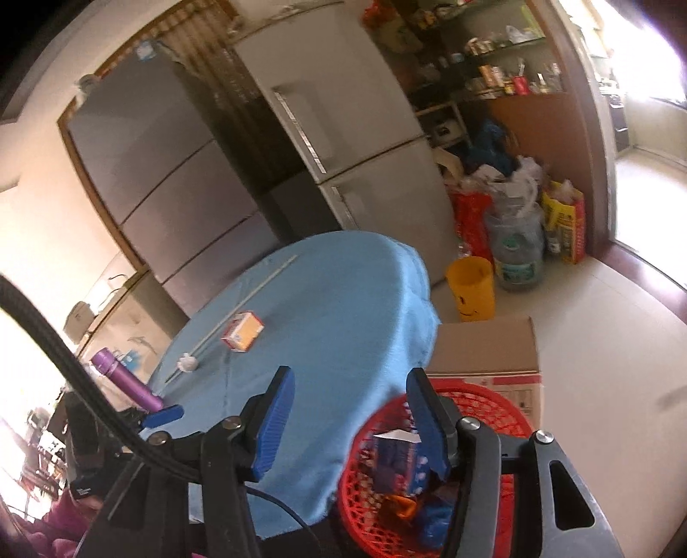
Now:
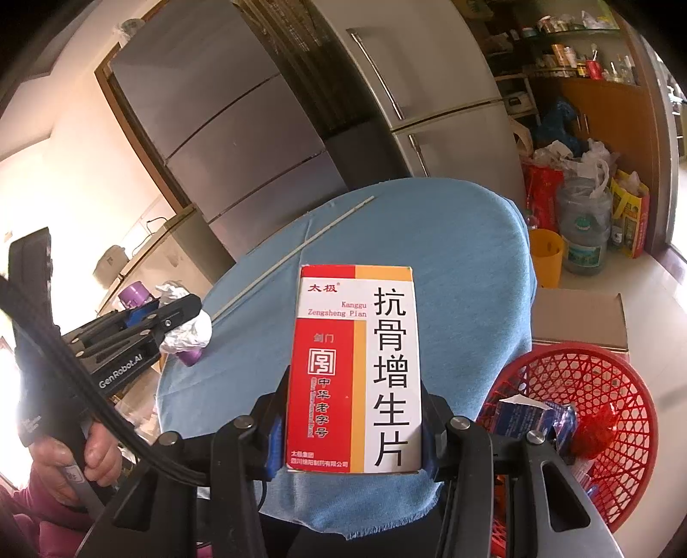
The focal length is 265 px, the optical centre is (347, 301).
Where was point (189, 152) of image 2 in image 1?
[141, 216]
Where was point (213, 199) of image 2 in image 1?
[165, 261]
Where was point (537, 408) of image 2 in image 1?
[407, 442]
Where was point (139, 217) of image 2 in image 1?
[101, 273]
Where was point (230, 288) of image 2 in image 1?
[183, 346]
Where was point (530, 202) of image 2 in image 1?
[460, 230]
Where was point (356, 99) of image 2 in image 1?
[293, 149]
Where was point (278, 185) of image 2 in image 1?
[219, 246]
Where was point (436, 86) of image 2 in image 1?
[358, 134]
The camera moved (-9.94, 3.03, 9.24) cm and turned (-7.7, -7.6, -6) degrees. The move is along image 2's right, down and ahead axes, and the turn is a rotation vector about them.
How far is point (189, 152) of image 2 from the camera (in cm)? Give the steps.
Same point in image 1: (141, 216)
Lens distortion: too large to triangulate
Depth ≈ 74.1 cm
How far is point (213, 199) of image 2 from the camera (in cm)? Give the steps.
Same point in image 1: (165, 261)
Lens distortion: too large to triangulate
Depth ≈ 87.7 cm
